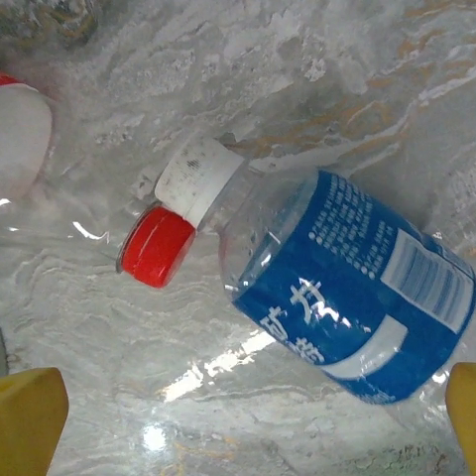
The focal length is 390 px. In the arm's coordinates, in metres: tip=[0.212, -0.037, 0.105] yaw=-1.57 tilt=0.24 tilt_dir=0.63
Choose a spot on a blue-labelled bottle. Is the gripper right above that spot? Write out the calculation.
Blue-labelled bottle: pixel (358, 292)
Spot straight below the gripper: (272, 317)
Gap right in the image ≈ 0.027 m
Gap up in the image ≈ 0.011 m
Image right, in the arm's axes = (cos(yaw), sin(yaw)) = (cos(-1.57), sin(-1.57)) = (0.001, -1.000)
Image up, in the arm's axes = (-sin(yaw), cos(yaw)) = (1.000, 0.001)
Move = gap right * image right + gap up * image up = 0.027 * (0.001, -1.000) + 0.011 * (1.000, 0.001) = (0.011, -0.027) m
New position = tip + move = (0.212, -0.037) + (0.011, -0.027) = (0.223, -0.064) m
Distance to move = sqrt(0.011^2 + (-0.027)^2) = 0.029 m
Lined up (within 0.02 m)? 0.029 >= 0.02, so no
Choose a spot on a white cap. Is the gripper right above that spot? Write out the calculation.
White cap: pixel (202, 166)
Spot straight below the gripper: (272, 317)
Gap right in the image ≈ -0.024 m
Gap up in the image ≈ 0.049 m
Image right, in the arm's axes = (cos(yaw), sin(yaw)) = (cos(-1.57), sin(-1.57)) = (0.001, -1.000)
Image up, in the arm's axes = (-sin(yaw), cos(yaw)) = (1.000, 0.001)
Move = gap right * image right + gap up * image up = -0.024 * (0.001, -1.000) + 0.049 * (1.000, 0.001) = (0.049, 0.024) m
New position = tip + move = (0.212, -0.037) + (0.049, 0.024) = (0.261, -0.013) m
Distance to move = sqrt(0.049^2 + 0.024^2) = 0.055 m
Lined up (within 0.02 m)? 0.055 >= 0.02, so no
